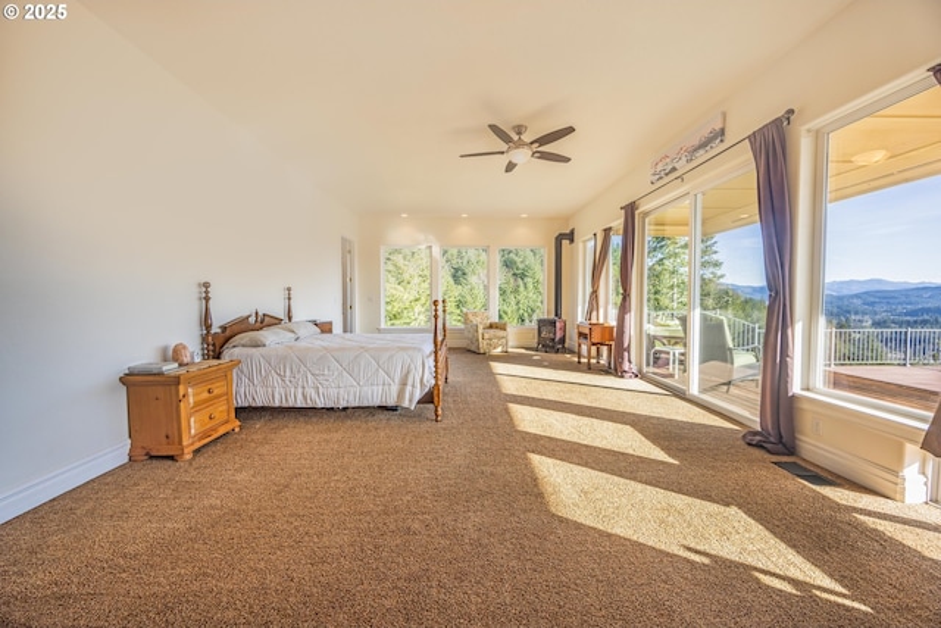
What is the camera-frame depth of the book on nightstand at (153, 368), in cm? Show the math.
Edges: (127, 368), (178, 367)
True size parallel to the image plane ≈ 35.7 cm
Apparent size = √((178 - 127)² + (368 - 367)²) = 51 px
Focal length ≈ 370 px
Depth = focal length · true size / apparent size = 370 · 35.7 / 51 = 259.0 cm
